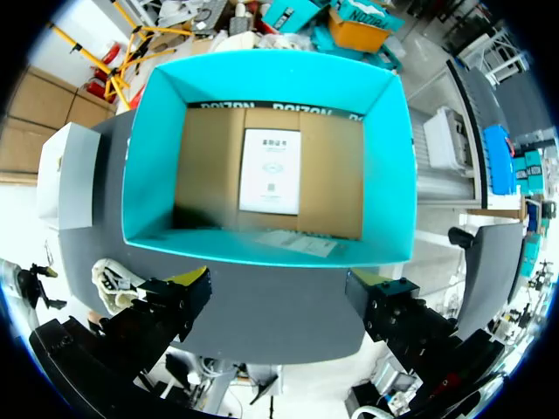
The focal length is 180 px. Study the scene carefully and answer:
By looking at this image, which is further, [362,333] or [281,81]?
[362,333]

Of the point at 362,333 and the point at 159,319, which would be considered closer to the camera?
the point at 159,319

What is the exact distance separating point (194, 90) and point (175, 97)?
4.4cm

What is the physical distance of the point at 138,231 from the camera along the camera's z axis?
0.22m

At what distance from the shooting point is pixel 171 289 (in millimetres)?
68

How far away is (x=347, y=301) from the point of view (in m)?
0.35

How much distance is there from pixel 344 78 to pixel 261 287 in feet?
1.36

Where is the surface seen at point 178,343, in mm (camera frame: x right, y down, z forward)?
(-281, 381, 351)

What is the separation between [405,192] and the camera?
0.22 metres

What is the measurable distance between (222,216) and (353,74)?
345 mm

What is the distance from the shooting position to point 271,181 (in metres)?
0.35

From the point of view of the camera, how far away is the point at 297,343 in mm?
355

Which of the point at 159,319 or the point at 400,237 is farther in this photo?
the point at 400,237

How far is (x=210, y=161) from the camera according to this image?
341 mm

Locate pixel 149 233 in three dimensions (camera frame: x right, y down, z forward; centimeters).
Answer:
(-21.8, 4.5, 25.3)

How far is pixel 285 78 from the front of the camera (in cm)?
25.0

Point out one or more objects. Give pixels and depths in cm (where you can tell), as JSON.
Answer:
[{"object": "white paper sheet", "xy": [272, 170], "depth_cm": 34.5}, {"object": "shoebox", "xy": [263, 249], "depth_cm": 23.5}, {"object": "sneaker", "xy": [114, 283]}]

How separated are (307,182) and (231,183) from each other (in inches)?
5.74
